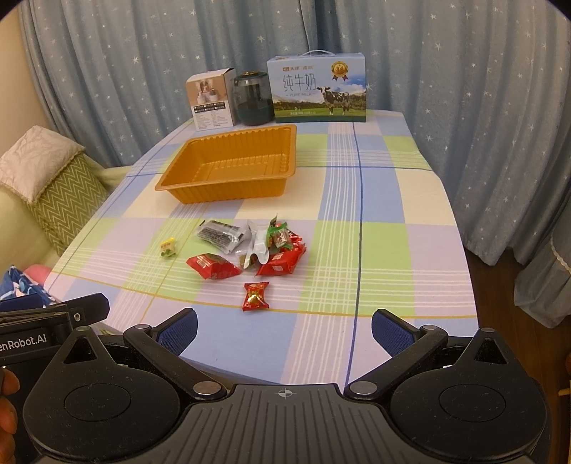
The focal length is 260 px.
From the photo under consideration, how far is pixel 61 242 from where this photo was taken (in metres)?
0.96

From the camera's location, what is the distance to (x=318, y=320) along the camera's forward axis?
12.33 inches

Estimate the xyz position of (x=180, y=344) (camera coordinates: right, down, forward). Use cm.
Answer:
(-4.5, 4.3, 10.4)

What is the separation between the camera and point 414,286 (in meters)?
0.32

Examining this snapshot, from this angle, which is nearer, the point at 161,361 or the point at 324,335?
the point at 161,361

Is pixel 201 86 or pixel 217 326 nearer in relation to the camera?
pixel 217 326

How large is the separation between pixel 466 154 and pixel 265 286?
1.08m

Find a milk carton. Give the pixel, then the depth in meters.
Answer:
(318, 91), 0.657 meters

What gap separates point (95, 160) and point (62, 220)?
505 millimetres

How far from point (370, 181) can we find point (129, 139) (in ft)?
4.10

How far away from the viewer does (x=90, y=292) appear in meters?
0.38

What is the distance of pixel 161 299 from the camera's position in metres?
0.36

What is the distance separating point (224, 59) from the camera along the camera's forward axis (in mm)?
787

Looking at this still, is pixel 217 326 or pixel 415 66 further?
pixel 415 66

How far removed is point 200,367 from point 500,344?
308 mm

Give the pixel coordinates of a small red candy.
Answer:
[255, 296]

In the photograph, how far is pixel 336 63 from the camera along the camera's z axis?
1.924 feet

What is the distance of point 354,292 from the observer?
1.094ft

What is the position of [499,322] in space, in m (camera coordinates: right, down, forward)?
(0.992, 0.352, 0.904)
